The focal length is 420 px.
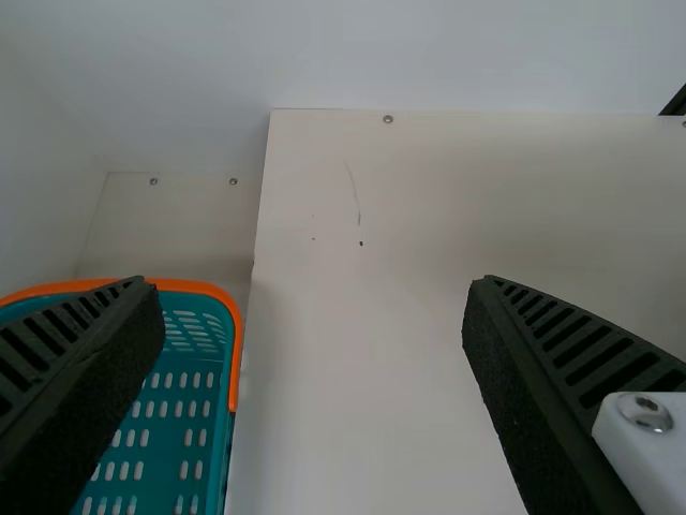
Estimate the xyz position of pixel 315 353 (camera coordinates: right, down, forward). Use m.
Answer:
(-0.029, 0.108, 0.439)

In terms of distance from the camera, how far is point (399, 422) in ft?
1.339

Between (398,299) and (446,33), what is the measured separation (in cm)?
32.6

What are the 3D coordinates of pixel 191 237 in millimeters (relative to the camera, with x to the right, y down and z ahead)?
(-241, -21, 663)

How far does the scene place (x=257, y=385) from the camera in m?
0.422

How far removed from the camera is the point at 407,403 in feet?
1.364

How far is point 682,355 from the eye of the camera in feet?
1.453

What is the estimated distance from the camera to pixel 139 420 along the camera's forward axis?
1.652 ft

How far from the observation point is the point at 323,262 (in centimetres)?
49.0

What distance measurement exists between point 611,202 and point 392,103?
0.319 meters

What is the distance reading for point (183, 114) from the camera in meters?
0.612

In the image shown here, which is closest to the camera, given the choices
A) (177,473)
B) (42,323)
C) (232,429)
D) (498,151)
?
(42,323)

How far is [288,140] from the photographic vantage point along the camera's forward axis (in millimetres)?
579

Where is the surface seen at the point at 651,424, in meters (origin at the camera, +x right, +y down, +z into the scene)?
(0.045, 0.026, 0.061)

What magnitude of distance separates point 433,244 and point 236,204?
0.349 meters

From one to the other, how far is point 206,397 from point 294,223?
24.3 centimetres

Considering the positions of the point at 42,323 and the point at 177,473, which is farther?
the point at 177,473

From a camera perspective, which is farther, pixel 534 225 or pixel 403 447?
pixel 534 225

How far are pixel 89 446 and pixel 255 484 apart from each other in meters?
0.351

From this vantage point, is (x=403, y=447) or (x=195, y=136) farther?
(x=195, y=136)

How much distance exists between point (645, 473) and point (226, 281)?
61.3 centimetres

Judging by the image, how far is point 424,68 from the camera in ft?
1.790

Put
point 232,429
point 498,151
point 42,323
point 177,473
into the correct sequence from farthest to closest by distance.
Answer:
point 498,151 > point 177,473 > point 232,429 > point 42,323
